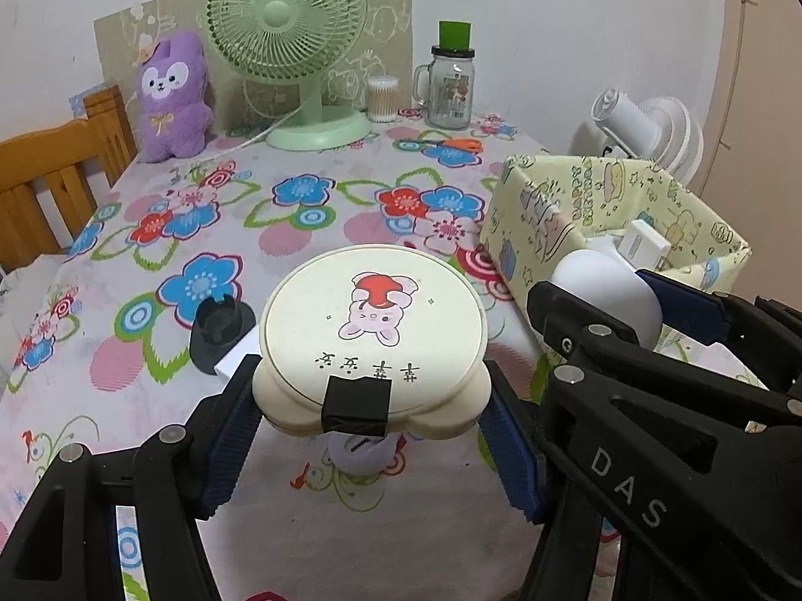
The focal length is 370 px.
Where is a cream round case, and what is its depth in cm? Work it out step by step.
Location: (371, 311)
Edge pixels: (259, 338), (486, 343)
Apparent size = √((486 - 259)² + (343 - 338)²) = 227 px
Actual size ≈ 7.0 cm
Depth = focal length · actual size / apparent size = 370 · 7.0 / 227 = 11.4 cm
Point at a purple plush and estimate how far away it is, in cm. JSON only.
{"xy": [174, 120], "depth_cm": 50.9}
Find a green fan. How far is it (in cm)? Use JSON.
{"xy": [284, 0], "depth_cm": 35.3}
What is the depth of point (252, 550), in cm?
15.2
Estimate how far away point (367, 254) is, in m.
0.139
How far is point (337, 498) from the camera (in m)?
0.178
